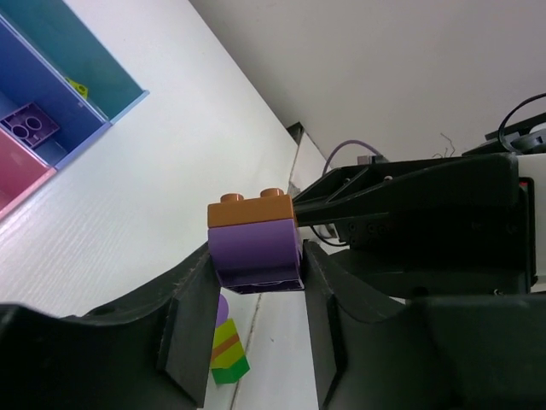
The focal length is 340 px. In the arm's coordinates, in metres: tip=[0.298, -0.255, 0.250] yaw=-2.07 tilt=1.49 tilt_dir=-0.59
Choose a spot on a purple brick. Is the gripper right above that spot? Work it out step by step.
Purple brick: pixel (254, 248)
Where the gripper would land: (52, 332)
Offset right in the picture ≈ -0.018 m (as if seen from straight overhead; perspective puts the point's pixel right of the landing spot)
Offset up in the picture ≈ -0.012 m (as if seen from straight overhead; perspective puts the point's pixel above the landing spot)
Picture right, in the arm's axes = (cos(yaw), sin(yaw)) = (cos(-2.07), sin(-2.07)) = (-0.479, -0.878)
Picture up, in the arm's axes = (-sin(yaw), cos(yaw)) = (0.878, -0.479)
Move = offset right × picture right + offset up × picture up = -0.018 × (-0.479, -0.878) + (-0.012) × (0.878, -0.479) = (-0.002, 0.022) m
Goal = tip + move = (0.298, -0.255) + (-0.002, 0.022) = (0.296, -0.233) m
Length of the move = √((-0.002)² + 0.022²) = 0.022 m
Lined up (within 0.02 m)? 0.022 ≥ 0.02, so no
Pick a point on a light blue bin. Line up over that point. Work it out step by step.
Light blue bin: pixel (60, 43)
Where the gripper would land: (52, 332)
Offset right in the picture ≈ -0.096 m (as if seen from straight overhead; perspective puts the point's pixel right of the landing spot)
Offset up in the picture ≈ 0.268 m
Picture right, in the arm's axes = (cos(yaw), sin(yaw)) = (cos(-2.07), sin(-2.07)) = (-0.479, -0.878)
Picture up, in the arm's axes = (-sin(yaw), cos(yaw)) = (0.878, -0.479)
Move = offset right × picture right + offset up × picture up = -0.096 × (-0.479, -0.878) + 0.268 × (0.878, -0.479) = (0.281, -0.044) m
Goal = tip + move = (0.298, -0.255) + (0.281, -0.044) = (0.579, -0.299) m
Length of the move = √(0.281² + (-0.044)²) = 0.284 m
Already lined up (within 0.02 m)? 0.284 ≥ 0.02, so no
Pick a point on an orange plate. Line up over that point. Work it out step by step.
Orange plate: pixel (252, 209)
Where the gripper would land: (52, 332)
Offset right in the picture ≈ -0.022 m (as if seen from straight overhead; perspective puts the point's pixel right of the landing spot)
Offset up in the picture ≈ 0.001 m
Picture right, in the arm's axes = (cos(yaw), sin(yaw)) = (cos(-2.07), sin(-2.07)) = (-0.479, -0.878)
Picture up, in the arm's axes = (-sin(yaw), cos(yaw)) = (0.878, -0.479)
Move = offset right × picture right + offset up × picture up = -0.022 × (-0.479, -0.878) + 0.001 × (0.878, -0.479) = (0.011, 0.019) m
Goal = tip + move = (0.298, -0.255) + (0.011, 0.019) = (0.309, -0.236) m
Length of the move = √(0.011² + 0.019²) = 0.022 m
Already lined up (within 0.02 m)? 0.022 ≥ 0.02, so no
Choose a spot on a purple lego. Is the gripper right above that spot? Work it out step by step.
Purple lego: pixel (30, 124)
Where the gripper would land: (52, 332)
Offset right in the picture ≈ -0.084 m
Offset up in the picture ≈ 0.168 m
Picture right, in the arm's axes = (cos(yaw), sin(yaw)) = (cos(-2.07), sin(-2.07)) = (-0.479, -0.878)
Picture up, in the arm's axes = (-sin(yaw), cos(yaw)) = (0.878, -0.479)
Move = offset right × picture right + offset up × picture up = -0.084 × (-0.479, -0.878) + 0.168 × (0.878, -0.479) = (0.188, -0.007) m
Goal = tip + move = (0.298, -0.255) + (0.188, -0.007) = (0.486, -0.262) m
Length of the move = √(0.188² + (-0.007)²) = 0.188 m
Lined up (within 0.02 m)? 0.188 ≥ 0.02, so no
